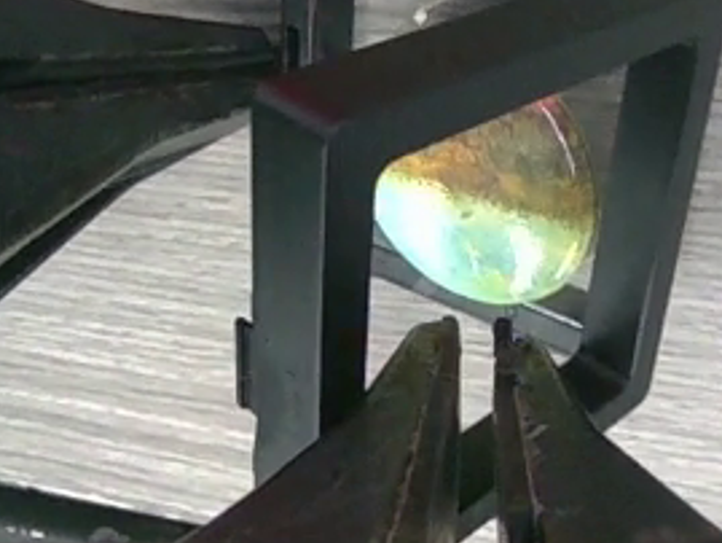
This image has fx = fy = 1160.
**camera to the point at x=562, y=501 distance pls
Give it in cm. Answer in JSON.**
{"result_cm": 8.8}

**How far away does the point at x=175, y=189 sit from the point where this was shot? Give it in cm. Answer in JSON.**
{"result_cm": 23.0}

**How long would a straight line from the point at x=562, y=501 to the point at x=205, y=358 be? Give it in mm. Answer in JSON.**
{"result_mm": 169}

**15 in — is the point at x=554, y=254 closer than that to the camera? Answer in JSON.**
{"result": true}

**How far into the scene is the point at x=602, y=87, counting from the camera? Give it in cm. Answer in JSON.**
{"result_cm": 15.5}

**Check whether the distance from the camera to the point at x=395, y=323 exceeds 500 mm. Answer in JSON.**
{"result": false}

